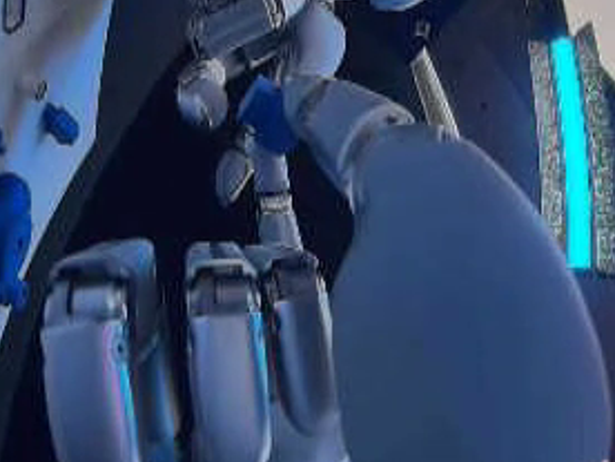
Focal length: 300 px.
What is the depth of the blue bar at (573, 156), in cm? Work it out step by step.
Actual span ≈ 34.7 cm
Edges: (564, 38), (583, 269)
Apparent span = √((583 − 564)² + (269 − 38)²) = 232 px
Distance from the camera = focal length × actual span / apparent span = 300 × 34.7 / 232 = 44.9 cm
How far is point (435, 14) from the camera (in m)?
2.515
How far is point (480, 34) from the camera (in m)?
2.181
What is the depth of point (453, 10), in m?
2.456
